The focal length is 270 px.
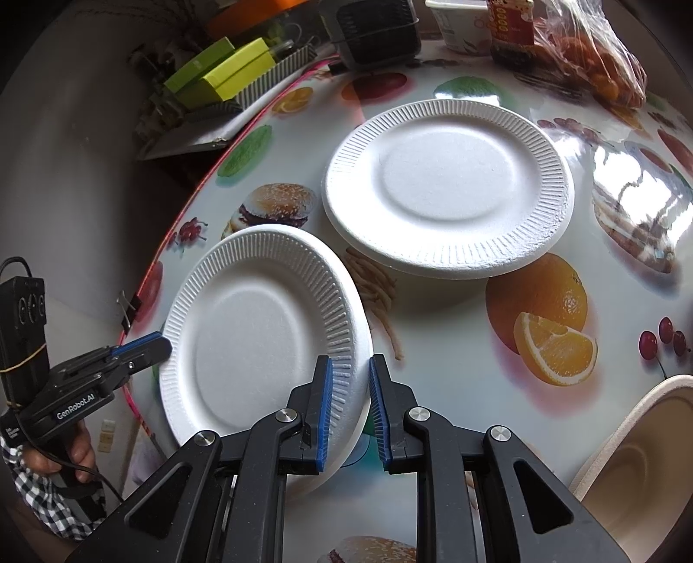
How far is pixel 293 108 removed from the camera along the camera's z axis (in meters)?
0.287

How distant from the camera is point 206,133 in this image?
0.405 meters

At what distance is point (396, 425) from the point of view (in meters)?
0.075

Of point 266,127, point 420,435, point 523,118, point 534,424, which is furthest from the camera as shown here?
point 266,127

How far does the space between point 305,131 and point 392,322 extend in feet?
0.758

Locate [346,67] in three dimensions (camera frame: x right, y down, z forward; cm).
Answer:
(0.1, -33.6, 28.9)

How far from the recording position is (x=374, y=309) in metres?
0.151

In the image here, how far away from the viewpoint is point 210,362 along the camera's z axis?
17.2 cm

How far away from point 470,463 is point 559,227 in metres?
0.126

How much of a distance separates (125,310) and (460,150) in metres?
0.414

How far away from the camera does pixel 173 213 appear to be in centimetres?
92.1

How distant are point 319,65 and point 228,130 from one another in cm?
20.3

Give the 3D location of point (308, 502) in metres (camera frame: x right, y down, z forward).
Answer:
(-0.022, 0.121, 0.120)

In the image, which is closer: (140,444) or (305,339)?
(305,339)

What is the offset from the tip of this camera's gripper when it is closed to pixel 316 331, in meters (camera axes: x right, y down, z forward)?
(-0.017, -0.017, 0.014)

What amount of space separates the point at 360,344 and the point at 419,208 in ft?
0.309

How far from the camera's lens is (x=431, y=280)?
14.4 centimetres

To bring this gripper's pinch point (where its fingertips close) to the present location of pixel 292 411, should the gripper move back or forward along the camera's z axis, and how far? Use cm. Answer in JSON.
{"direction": "back", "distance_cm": 4.8}

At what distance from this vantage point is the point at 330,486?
4.74 inches

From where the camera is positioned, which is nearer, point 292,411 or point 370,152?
point 292,411

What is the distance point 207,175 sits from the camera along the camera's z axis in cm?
29.9

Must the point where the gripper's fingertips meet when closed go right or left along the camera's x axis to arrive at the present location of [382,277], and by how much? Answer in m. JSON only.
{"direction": "right", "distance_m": 0.021}

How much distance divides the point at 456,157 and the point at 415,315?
0.119 meters

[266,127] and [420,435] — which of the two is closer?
[420,435]

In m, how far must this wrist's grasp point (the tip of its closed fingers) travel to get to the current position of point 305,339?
0.032

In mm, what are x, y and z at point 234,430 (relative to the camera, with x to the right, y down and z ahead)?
(-73, 90, 149)

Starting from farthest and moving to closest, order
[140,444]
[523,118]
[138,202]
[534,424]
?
[138,202]
[140,444]
[523,118]
[534,424]
